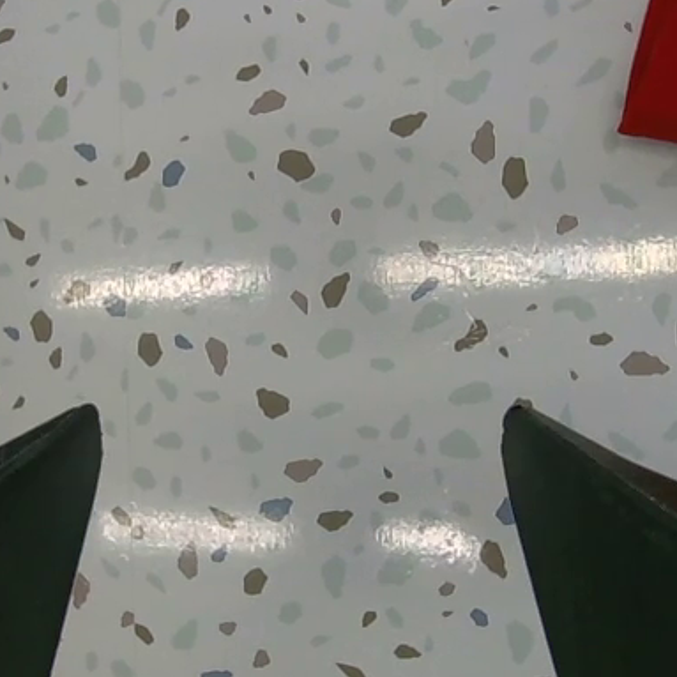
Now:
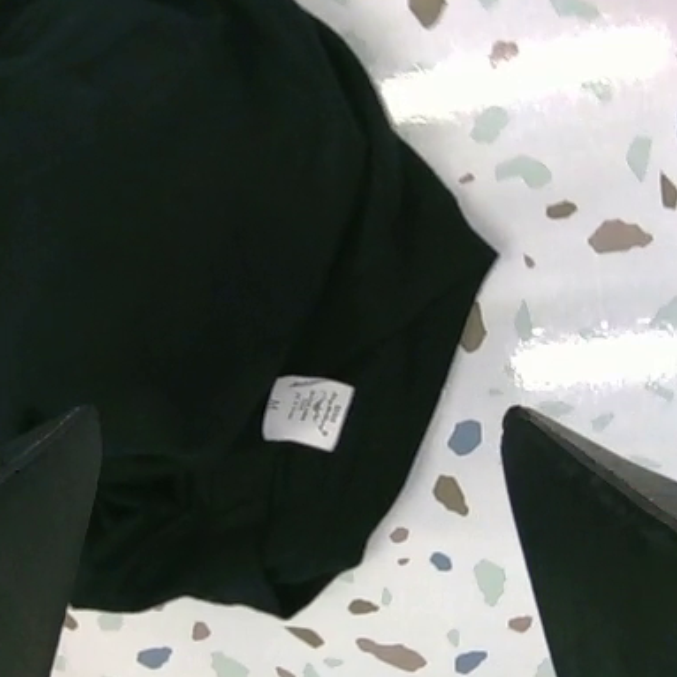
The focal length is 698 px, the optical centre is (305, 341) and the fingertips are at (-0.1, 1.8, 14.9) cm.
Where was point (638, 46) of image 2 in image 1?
[664, 230]
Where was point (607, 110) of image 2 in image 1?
[639, 271]
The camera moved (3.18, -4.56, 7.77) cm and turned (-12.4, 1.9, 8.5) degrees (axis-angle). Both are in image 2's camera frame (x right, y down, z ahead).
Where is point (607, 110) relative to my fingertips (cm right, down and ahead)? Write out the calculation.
Same point in image 1: (639, 271)
Lens distortion: small
Corrected for the turn = (639, 271) rotated by (12.4, -1.9, -8.5) degrees = (602, 65)
Shift in y = 65 - 110 = -45 px
Pixels from centre = 65 - 341 = -276 px
Depth = (focal length * move down - pixels from centre * move ahead) / shift = (698 * (-4.56) - (-276) * 7.77) / (-45) = (-3182.88 - (-2144.52)) / (-45) = -1038.36 / (-45) = 23.1 cm
Right of the camera = (x - centre x) * depth / focal length = (607 - 305) * 23.1 / 698 = 10.0 cm
Down from the camera = (y - centre y) * depth / focal length = (110 - 341) * 23.1 / 698 = -7.6 cm
From the fingertips = (right, down, depth) - fingertips = (10.0, -7.6, 23.1) - (-0.1, 1.8, 14.9) = (10.1, -9.4, 8.2) cm
Between the fingers? no
